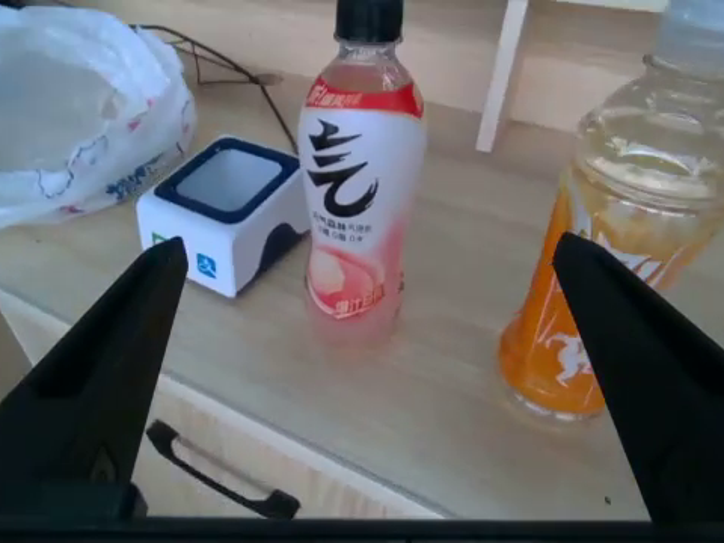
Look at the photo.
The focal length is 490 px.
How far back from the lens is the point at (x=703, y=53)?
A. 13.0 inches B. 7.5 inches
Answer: B
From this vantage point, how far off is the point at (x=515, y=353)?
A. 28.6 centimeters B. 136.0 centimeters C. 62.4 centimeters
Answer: A
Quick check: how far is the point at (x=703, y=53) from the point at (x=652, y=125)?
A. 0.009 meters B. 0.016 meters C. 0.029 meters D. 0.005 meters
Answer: C
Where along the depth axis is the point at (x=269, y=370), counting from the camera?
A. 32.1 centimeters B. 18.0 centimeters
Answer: A
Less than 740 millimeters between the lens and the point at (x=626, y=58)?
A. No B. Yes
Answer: B
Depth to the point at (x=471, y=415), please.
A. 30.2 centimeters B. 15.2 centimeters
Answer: A
